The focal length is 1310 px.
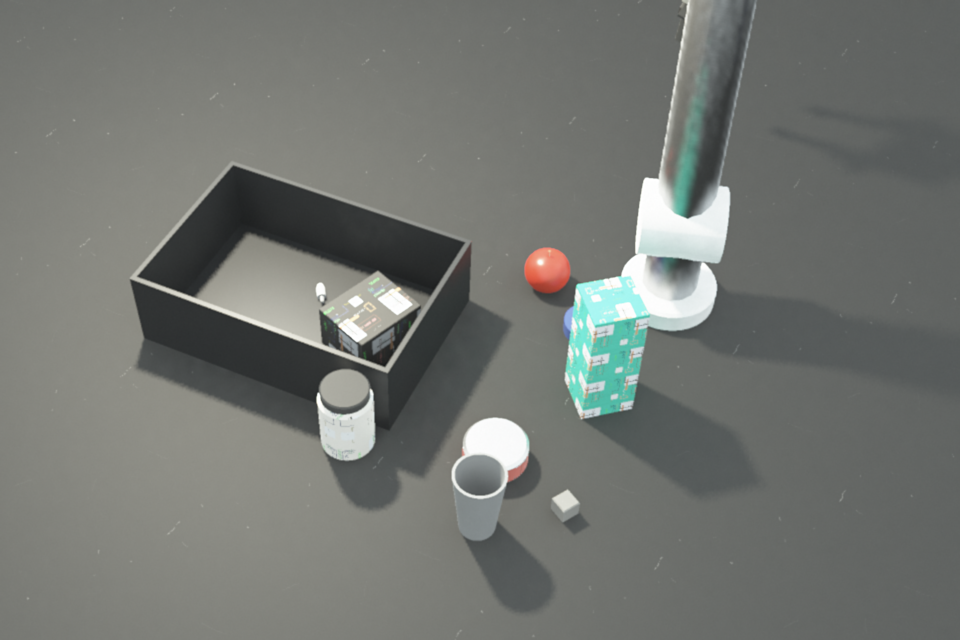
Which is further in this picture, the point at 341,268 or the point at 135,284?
the point at 341,268

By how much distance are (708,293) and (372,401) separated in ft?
1.737

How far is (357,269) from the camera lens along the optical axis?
191.4 cm

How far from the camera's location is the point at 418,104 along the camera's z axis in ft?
7.144

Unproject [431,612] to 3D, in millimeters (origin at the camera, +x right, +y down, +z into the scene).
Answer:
(-57, 346, 1547)

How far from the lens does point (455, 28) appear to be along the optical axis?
7.620 ft

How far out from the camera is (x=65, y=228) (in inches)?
76.99

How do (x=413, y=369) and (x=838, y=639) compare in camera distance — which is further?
(x=413, y=369)

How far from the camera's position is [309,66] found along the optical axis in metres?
2.236

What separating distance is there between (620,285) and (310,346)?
40.1cm

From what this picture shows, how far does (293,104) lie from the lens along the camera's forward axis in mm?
2167

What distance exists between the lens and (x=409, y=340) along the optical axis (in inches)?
65.98

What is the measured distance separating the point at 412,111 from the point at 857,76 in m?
0.778

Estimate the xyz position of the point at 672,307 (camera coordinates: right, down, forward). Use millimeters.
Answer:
(271, -18, 1840)

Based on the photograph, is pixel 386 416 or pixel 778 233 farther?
pixel 778 233

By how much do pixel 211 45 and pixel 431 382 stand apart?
0.843 m

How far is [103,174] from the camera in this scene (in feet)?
6.685
